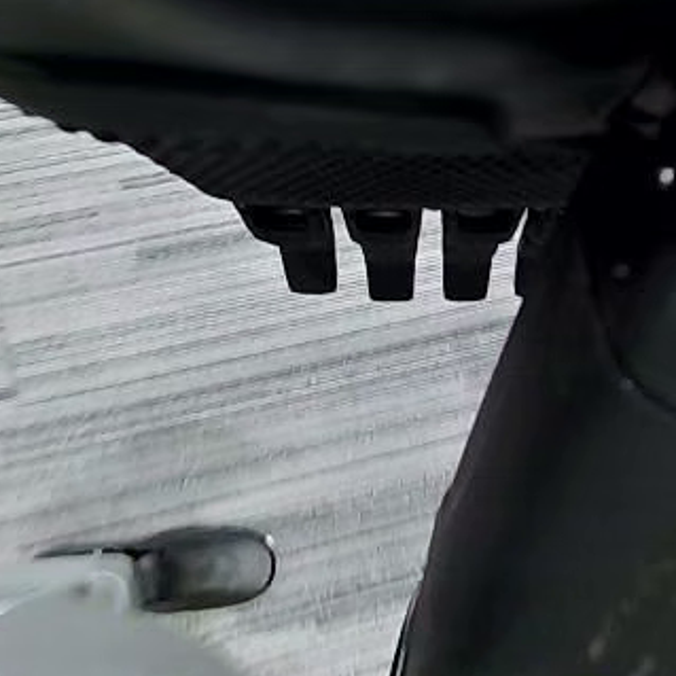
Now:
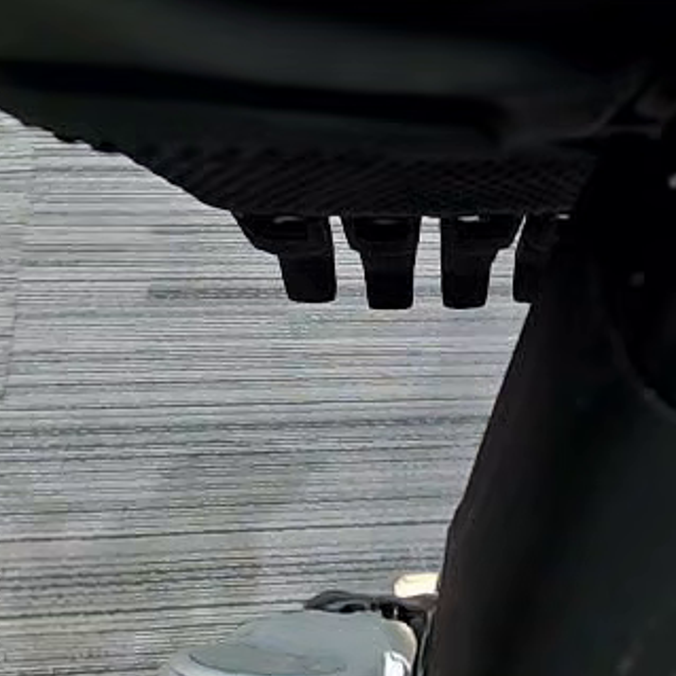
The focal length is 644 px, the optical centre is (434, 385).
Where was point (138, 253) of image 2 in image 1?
[116, 212]
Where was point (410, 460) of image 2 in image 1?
[452, 372]
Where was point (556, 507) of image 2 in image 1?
on the gripper
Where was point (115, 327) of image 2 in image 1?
[115, 297]
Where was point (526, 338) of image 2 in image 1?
on the gripper
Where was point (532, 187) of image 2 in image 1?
on the gripper
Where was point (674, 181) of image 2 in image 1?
on the gripper
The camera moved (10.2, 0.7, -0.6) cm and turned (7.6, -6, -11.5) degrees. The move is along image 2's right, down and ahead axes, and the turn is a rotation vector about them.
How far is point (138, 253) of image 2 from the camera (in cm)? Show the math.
Same point in image 1: (116, 212)
Lens distortion: small
Without the rotation = (116, 212) rotated by (-7.6, 6, 11.5) degrees = (233, 257)
Parallax in x = 233 - 138 = 95 px
Pixels from centre = 233 - 434 = -201 px
Depth = (focal length * move right - pixels from centre * move ahead) / parallax = (644 * 10.2 - (-201) * (-0.6)) / 95 = (6568.8 - 120.6) / 95 = 6448.2 / 95 = 67.9 cm
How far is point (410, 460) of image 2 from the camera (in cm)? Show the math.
Same point in image 1: (452, 372)
Lens distortion: small
Without the rotation = (452, 372) rotated by (-7.6, 6, 11.5) degrees = (514, 468)
Parallax in x = 514 - 410 = 104 px
Pixels from centre = 514 - 434 = 80 px
Depth = (focal length * move right - pixels from centre * move ahead) / parallax = (644 * 10.2 - 80 * (-0.6)) / 104 = (6568.8 - (-48)) / 104 = 6616.8 / 104 = 63.6 cm
